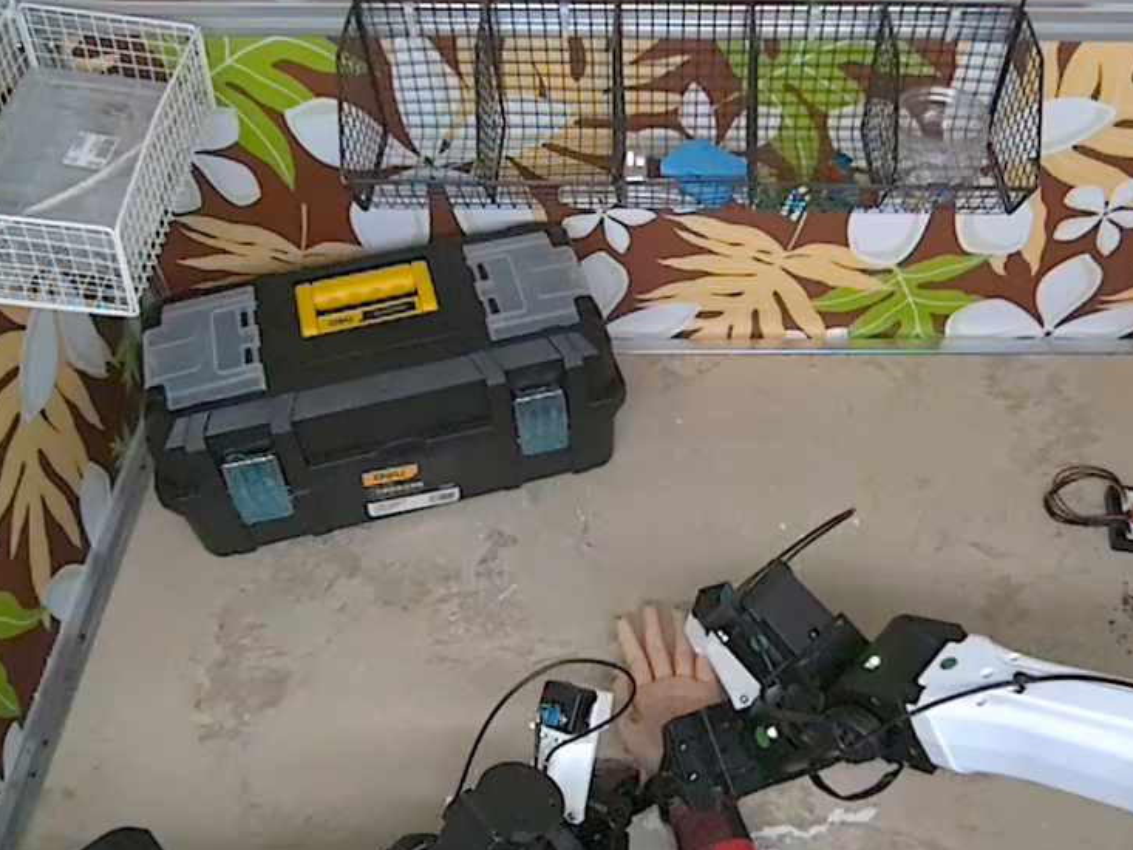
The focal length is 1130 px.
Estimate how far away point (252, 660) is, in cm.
99.8
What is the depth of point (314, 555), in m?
1.067
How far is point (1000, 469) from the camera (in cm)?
113.8
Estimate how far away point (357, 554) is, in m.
1.067
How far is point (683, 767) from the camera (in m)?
0.786
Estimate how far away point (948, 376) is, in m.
1.216
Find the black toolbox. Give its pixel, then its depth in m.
(333, 387), 0.966 m
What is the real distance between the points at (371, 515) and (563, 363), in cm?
24.4
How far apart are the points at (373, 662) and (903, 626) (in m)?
0.521
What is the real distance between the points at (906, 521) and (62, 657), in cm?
80.2
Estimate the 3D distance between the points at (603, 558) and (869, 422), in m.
0.317
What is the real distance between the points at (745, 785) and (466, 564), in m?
0.389
